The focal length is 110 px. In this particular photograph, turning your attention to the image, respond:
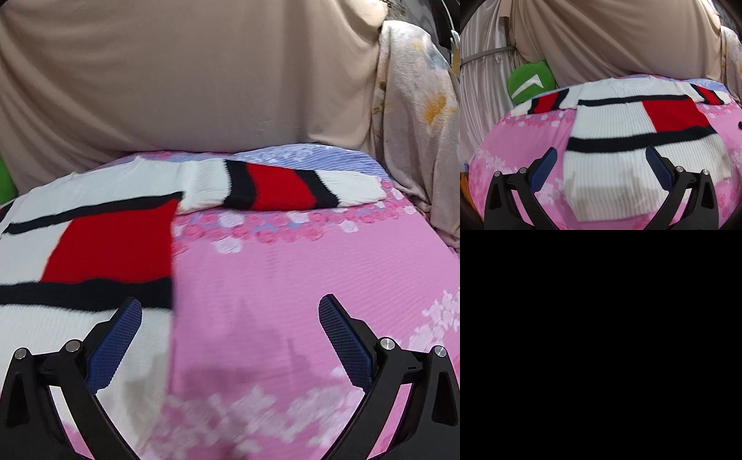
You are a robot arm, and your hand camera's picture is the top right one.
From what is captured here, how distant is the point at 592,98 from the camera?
16.00 inches

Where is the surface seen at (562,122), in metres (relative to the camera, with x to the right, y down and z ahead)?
(-0.118, 0.021, 0.324)

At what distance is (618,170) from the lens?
0.181 m

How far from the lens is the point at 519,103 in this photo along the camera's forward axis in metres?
0.578

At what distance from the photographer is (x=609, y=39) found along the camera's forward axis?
0.438 metres

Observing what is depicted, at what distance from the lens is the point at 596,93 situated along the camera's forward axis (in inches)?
17.06

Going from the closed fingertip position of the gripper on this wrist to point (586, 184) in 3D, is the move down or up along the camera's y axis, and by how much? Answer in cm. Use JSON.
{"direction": "down", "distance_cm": 8.8}

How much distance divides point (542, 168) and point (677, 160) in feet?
0.760

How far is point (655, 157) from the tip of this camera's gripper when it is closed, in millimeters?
68

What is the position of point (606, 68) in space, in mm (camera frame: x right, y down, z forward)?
(33, -267, 584)

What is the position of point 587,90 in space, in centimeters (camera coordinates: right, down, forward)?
(-5.4, -10.4, 44.9)

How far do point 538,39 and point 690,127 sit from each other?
0.829 m

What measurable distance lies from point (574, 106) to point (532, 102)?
256 millimetres

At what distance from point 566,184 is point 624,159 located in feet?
0.398

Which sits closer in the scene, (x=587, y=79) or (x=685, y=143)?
(x=685, y=143)

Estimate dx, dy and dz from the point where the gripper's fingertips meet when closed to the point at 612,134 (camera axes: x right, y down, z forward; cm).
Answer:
(2.9, 1.0, 13.0)

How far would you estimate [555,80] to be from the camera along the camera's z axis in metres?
0.645

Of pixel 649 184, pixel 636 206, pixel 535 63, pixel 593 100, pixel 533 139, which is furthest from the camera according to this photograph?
pixel 535 63

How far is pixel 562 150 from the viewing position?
0.241m

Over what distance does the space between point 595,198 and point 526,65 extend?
779mm

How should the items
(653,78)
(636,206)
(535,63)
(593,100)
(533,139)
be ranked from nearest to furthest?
(636,206)
(533,139)
(593,100)
(653,78)
(535,63)

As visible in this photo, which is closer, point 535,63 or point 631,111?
point 631,111

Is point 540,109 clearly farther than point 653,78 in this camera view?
No

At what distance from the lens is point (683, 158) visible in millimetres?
164

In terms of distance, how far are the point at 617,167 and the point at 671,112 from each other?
239 mm

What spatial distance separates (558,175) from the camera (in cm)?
18.9

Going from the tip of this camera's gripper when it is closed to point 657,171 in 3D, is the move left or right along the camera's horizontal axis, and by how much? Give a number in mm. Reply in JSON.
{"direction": "right", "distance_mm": 52}
